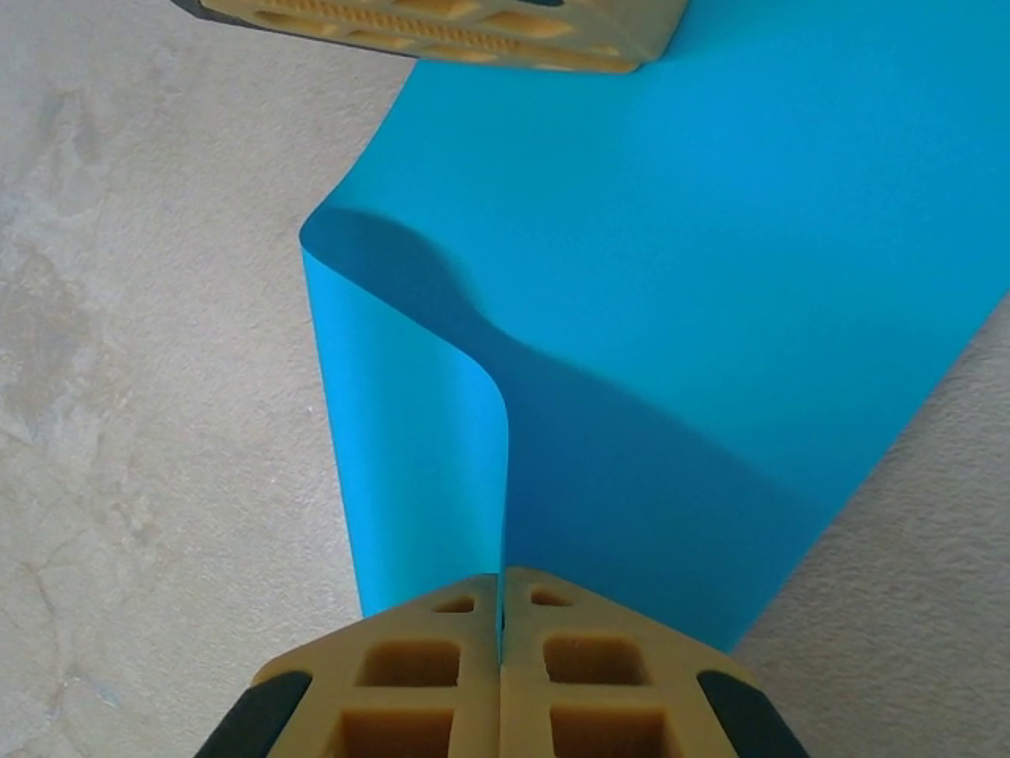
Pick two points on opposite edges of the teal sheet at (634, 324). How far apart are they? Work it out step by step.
Physical span ≈ 9.7 cm
Edges: (316, 324), (980, 324)
Span in pixels = 980 - 316 = 664 px
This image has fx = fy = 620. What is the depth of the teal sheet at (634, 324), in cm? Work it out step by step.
Distance = focal length × physical span / span in pixels = 620 × 9.7 / 664 = 9.1 cm
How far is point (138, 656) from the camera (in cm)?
14.1
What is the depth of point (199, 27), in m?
0.141
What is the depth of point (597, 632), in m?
0.072
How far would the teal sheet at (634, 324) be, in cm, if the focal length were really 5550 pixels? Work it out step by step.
Distance = focal length × physical span / span in pixels = 5550 × 9.7 / 664 = 81.1 cm
